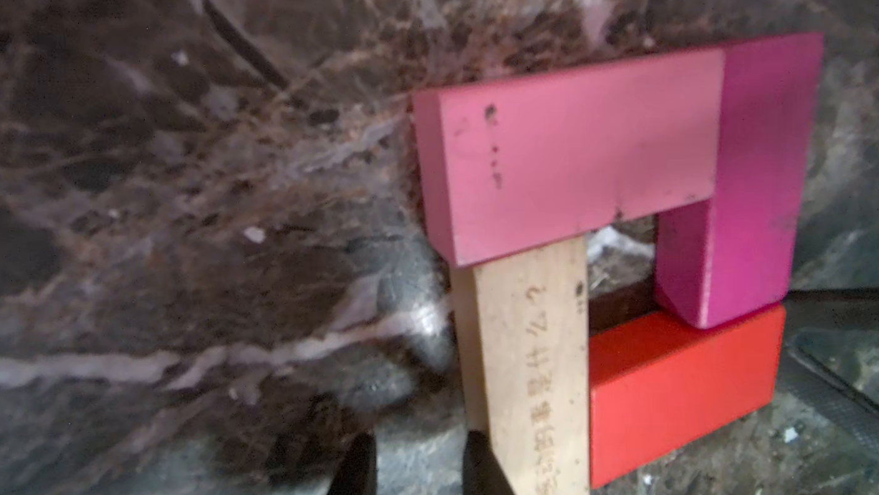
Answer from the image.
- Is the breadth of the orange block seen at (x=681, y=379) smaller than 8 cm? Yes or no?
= yes
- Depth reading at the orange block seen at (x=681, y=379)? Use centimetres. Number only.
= 10.2
